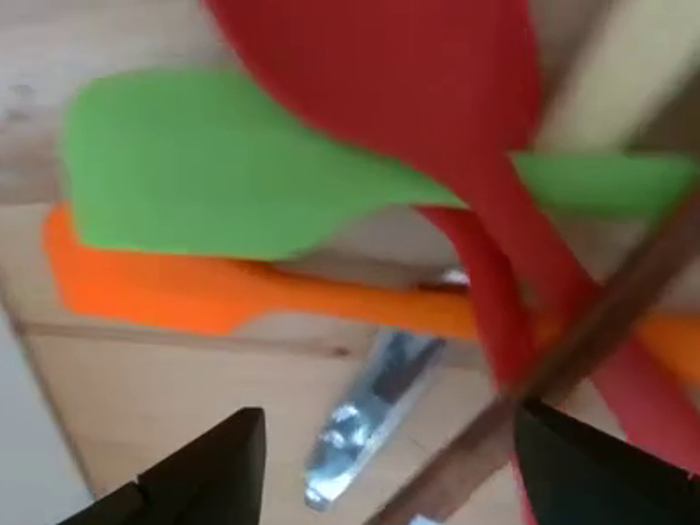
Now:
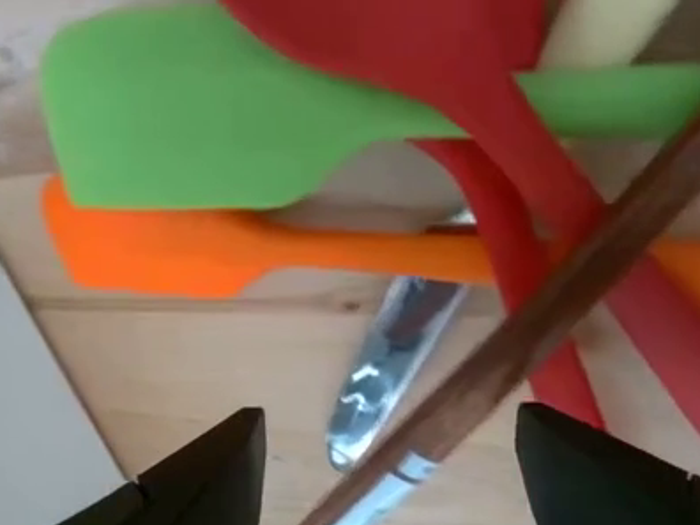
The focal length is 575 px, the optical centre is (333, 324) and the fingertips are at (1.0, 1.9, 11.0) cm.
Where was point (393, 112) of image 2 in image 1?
[396, 180]
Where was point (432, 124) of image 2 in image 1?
[432, 193]
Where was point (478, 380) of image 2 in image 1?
[477, 446]
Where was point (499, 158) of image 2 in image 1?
[494, 230]
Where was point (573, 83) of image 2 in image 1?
[565, 166]
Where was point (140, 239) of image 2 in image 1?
[139, 273]
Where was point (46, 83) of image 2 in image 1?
[68, 127]
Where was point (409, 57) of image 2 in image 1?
[418, 135]
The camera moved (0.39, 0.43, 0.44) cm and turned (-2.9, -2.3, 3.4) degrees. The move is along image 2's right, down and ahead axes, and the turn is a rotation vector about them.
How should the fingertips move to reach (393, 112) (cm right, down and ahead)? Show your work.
Match in image 1: (396, 180)
Lens distortion: small
With the camera's turn undone = (396, 180) rotated by (2.9, 2.3, -3.4) degrees = (411, 144)
Parallax in y = 144 - 112 = 32 px
Pixels from centre = 144 - 324 = -180 px
Depth = (focal length × move down - pixels from centre × move ahead) / parallax = (575 × 0.43 - (-180) × 0.44) / 32 = (247.25 - (-79.2)) / 32 = 326.45 / 32 = 10.2 cm
Right of the camera = (x - centre x) × depth / focal length = (393 - 333) × 10.2 / 575 = 1.1 cm
Down from the camera = (y - centre y) × depth / focal length = (112 - 324) × 10.2 / 575 = -3.8 cm
From the fingertips = (right, down, depth) - fingertips = (1.1, -3.8, 10.2) - (1.0, 1.9, 11.0) = (0.1, -5.7, -0.8) cm
If I closed now, would that point be between the fingertips? no
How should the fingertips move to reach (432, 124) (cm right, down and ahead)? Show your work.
Match in image 1: (432, 193)
Lens distortion: small
With the camera's turn undone = (432, 193) rotated by (2.9, 2.3, -3.4) degrees = (448, 154)
Parallax in y = 154 - 124 = 30 px
Pixels from centre = 154 - 324 = -170 px
Depth = (focal length × move down - pixels from centre × move ahead) / parallax = (575 × 0.43 - (-170) × 0.44) / 30 = (247.25 - (-74.8)) / 30 = 322.05 / 30 = 10.7 cm
Right of the camera = (x - centre x) × depth / focal length = (432 - 333) × 10.7 / 575 = 1.8 cm
Down from the camera = (y - centre y) × depth / focal length = (124 - 324) × 10.7 / 575 = -3.7 cm
From the fingertips = (right, down, depth) - fingertips = (1.8, -3.7, 10.7) - (1.0, 1.9, 11.0) = (0.8, -5.6, -0.3) cm
If I closed now, would that point be between the fingertips? no
